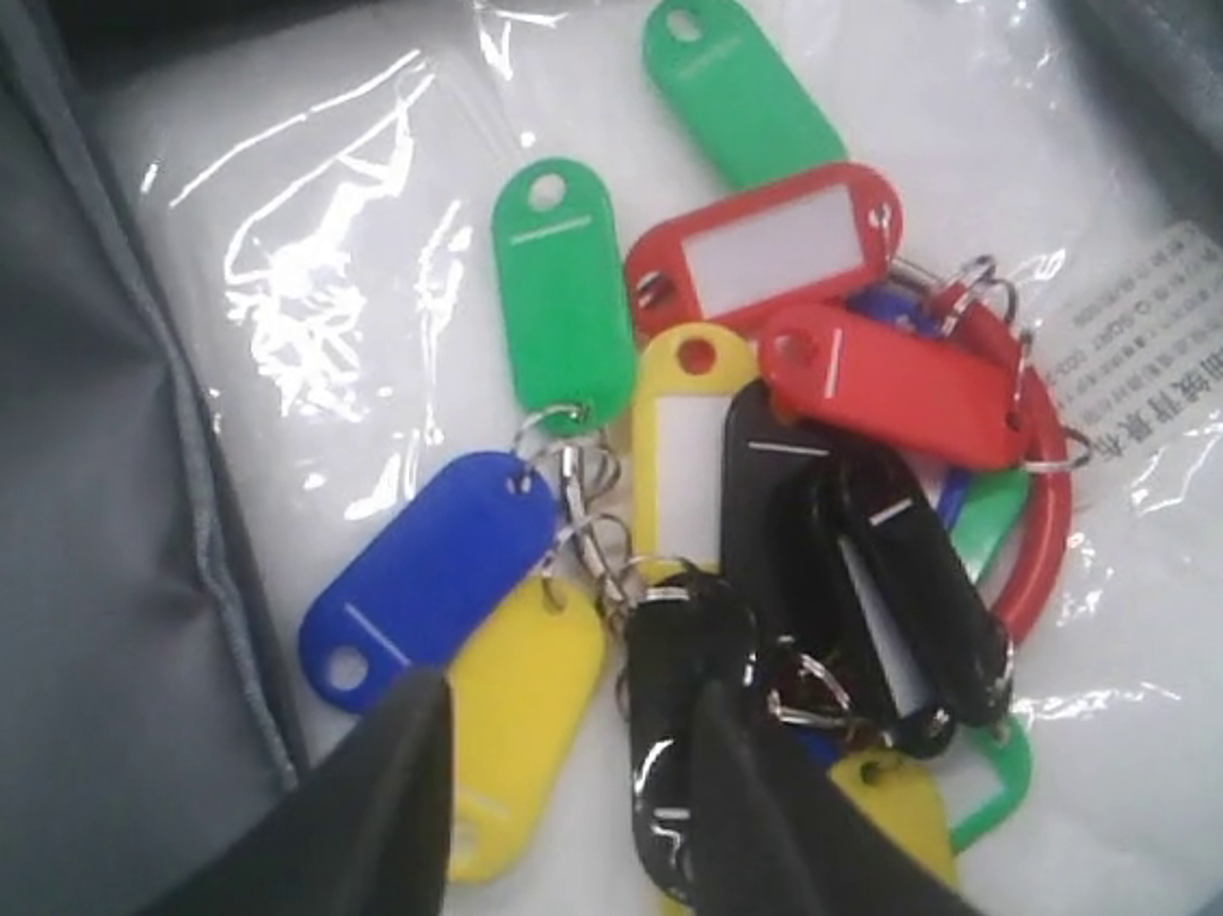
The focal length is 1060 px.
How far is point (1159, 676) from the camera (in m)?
0.177
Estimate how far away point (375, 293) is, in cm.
18.1
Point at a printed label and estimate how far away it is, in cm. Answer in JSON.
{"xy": [1187, 325], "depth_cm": 17.9}
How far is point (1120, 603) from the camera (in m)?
0.180
